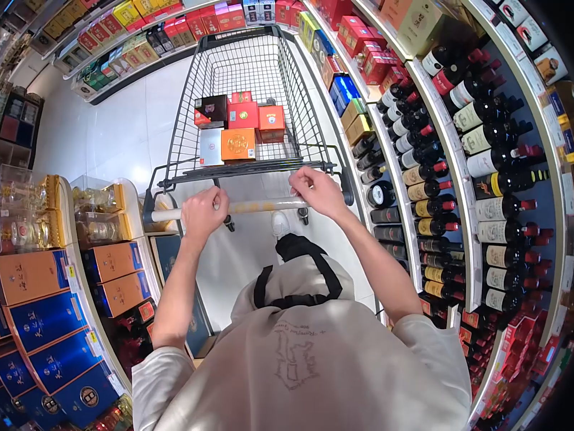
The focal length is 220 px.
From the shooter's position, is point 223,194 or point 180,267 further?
point 223,194

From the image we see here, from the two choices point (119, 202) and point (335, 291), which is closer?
point (335, 291)

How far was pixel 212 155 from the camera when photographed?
78.6cm

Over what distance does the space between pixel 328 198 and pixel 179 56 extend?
2.006 meters

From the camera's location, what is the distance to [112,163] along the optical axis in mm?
1365

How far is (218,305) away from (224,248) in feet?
1.363

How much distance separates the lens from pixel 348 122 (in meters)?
1.254

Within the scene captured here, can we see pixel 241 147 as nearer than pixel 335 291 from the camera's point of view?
No

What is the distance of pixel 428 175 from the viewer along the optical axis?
2.517 ft

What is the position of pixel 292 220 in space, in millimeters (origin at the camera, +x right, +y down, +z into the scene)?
(32, 34, 1396)

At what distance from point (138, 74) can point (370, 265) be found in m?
2.174

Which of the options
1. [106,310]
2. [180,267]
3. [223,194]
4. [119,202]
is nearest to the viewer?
[180,267]

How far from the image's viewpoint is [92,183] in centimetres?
69.0

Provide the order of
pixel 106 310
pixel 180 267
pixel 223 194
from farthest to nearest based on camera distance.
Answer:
pixel 106 310 > pixel 223 194 > pixel 180 267

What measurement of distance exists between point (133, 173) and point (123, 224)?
2.600 ft

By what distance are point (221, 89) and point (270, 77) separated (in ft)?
0.838

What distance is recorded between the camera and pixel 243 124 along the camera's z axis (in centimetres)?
74.7

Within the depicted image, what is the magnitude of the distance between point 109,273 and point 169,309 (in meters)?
0.529

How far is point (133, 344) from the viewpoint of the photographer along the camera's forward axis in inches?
25.78

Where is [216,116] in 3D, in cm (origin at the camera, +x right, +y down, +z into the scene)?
(-24.5, -35.8, 70.5)

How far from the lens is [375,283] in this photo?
1.309 ft

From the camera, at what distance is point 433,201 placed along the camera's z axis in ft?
2.520

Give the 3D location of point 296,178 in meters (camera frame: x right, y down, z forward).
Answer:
(0.022, -0.080, 0.469)
